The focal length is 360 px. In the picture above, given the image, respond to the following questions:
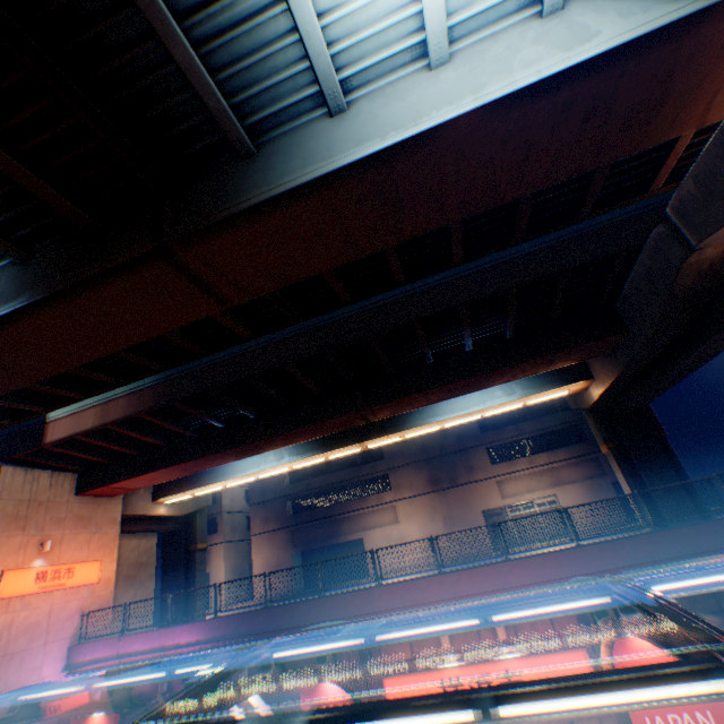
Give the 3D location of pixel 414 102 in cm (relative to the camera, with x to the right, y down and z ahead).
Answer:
(83, -409, 571)

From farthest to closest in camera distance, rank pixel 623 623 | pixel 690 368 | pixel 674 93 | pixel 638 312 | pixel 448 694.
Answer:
pixel 690 368 > pixel 638 312 > pixel 623 623 > pixel 674 93 > pixel 448 694

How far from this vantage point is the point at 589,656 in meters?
11.4

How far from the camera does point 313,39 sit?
5.19 m

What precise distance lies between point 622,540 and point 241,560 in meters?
38.4

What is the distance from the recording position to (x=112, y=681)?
8484 millimetres

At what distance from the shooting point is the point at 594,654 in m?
10.3

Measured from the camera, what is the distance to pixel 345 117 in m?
6.10

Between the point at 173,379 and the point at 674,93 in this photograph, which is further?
the point at 173,379

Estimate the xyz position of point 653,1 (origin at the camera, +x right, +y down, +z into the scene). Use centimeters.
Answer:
(402, -497, 499)

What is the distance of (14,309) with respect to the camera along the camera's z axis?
698 centimetres

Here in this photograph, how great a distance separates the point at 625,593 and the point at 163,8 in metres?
10.5

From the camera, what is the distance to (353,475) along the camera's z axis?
36.8 metres

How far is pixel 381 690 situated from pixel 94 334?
14.6 meters

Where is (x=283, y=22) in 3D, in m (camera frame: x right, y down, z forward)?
(-1.14, -4.93, 5.25)

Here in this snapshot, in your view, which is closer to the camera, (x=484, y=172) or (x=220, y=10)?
(x=220, y=10)

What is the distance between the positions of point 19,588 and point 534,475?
34.4m

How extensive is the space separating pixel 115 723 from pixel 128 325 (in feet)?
58.0

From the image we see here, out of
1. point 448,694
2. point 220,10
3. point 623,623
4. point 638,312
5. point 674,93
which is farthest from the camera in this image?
point 638,312

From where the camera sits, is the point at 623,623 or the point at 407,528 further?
the point at 407,528

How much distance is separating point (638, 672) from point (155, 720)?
6108 mm

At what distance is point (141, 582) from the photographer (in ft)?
79.7

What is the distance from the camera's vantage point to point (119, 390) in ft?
53.1
